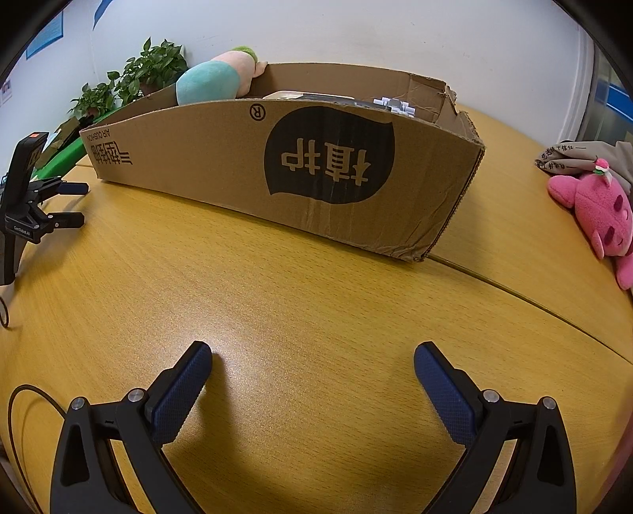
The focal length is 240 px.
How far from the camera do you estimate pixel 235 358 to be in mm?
110

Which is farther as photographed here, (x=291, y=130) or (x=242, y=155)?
(x=242, y=155)

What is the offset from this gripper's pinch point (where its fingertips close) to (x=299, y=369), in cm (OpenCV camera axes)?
(-0.8, 0.9, -2.2)

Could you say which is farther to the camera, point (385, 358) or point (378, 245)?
point (378, 245)

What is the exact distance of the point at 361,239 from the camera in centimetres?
13.6

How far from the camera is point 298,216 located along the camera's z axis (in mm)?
142

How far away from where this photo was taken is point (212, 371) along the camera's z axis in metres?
0.106

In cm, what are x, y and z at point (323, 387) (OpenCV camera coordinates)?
(0.4, 5.2, 10.3)

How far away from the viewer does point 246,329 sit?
4.71 inches

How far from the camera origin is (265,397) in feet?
0.326

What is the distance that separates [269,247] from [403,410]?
4.75 inches

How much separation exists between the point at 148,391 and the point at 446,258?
0.178 meters

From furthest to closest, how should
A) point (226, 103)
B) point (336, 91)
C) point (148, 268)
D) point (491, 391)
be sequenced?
point (336, 91) → point (148, 268) → point (226, 103) → point (491, 391)

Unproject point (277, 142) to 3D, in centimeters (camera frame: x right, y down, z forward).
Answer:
(-1.8, -6.3, 10.4)

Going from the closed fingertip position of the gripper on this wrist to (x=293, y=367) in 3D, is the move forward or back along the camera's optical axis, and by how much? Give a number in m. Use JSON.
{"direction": "back", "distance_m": 0.021}

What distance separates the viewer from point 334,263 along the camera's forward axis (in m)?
0.144

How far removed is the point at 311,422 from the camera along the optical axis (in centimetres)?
9.3

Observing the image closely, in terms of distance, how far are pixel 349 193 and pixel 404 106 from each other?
289mm

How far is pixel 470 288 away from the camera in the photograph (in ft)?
0.435

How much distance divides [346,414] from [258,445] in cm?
4.2

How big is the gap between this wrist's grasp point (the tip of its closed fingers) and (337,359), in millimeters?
22

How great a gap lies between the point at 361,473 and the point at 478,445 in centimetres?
5.9

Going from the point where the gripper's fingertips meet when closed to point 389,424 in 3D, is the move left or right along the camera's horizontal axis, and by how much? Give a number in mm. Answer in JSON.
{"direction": "right", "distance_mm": 33}

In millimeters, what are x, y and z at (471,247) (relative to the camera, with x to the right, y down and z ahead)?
(118, -19, 154)

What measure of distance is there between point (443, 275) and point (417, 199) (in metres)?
0.063

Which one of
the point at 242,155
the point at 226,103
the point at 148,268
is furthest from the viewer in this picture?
the point at 148,268
